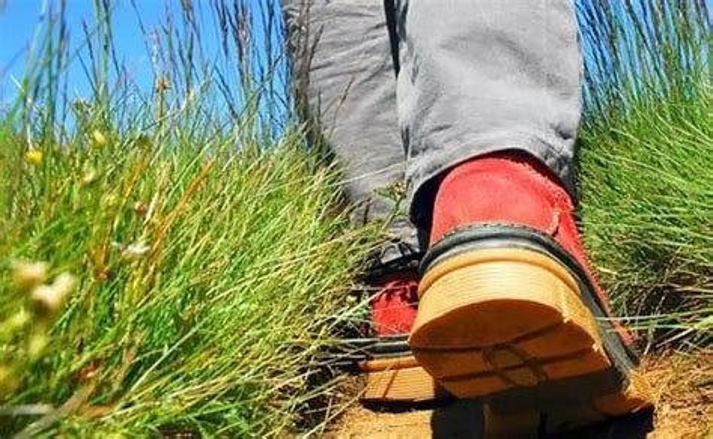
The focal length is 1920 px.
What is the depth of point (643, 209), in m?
1.179
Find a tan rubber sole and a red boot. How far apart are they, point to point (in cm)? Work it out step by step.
Tan rubber sole: pixel (503, 323), depth ≈ 88.3 cm
Red boot: pixel (518, 296), depth ≈ 87.3 cm
Offset across the image ≈ 1.4 cm
Depth offset = 88.3 − 87.3 = 1.0 cm
Total distance = √(offset across the image² + depth offset²) = √(1.4² + 1.0²) = 1.7 cm
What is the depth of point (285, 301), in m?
1.026
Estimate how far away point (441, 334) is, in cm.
89.2
